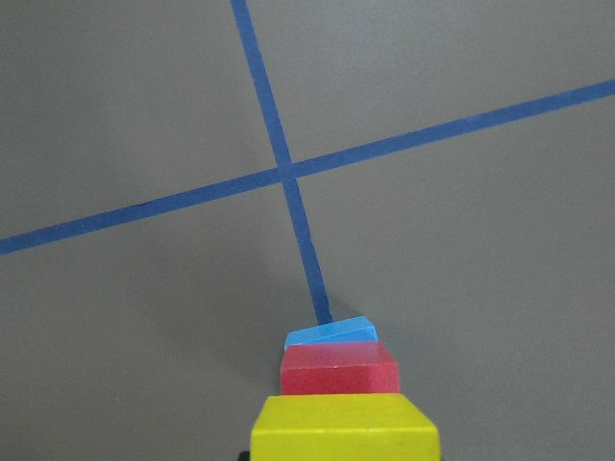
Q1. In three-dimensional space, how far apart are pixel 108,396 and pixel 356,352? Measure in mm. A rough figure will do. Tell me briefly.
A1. It comes to 172 mm.

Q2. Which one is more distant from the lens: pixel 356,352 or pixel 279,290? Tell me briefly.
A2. My answer is pixel 279,290.

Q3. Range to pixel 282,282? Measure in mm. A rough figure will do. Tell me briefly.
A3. Close to 285 mm.

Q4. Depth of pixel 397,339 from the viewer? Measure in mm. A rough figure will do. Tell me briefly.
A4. About 283 mm from the camera.

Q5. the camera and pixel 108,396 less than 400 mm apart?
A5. Yes.

